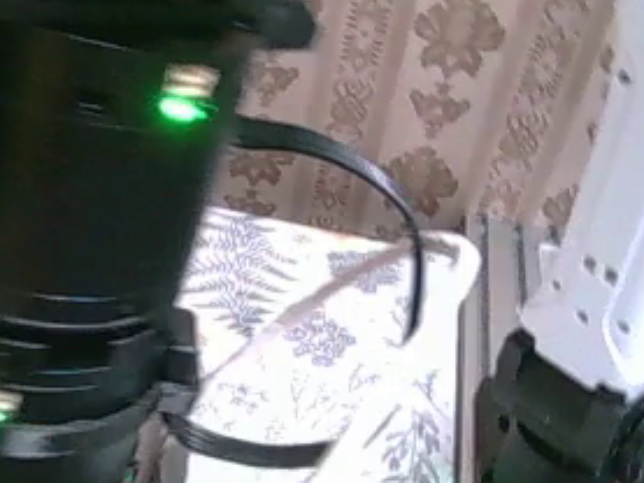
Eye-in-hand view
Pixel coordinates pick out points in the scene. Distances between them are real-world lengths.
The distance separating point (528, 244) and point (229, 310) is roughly 279 millimeters.
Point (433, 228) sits 832 millimeters from the camera.
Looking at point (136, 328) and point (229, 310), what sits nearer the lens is point (136, 328).
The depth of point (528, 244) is 796 millimeters.
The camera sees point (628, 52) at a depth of 355 millimeters.
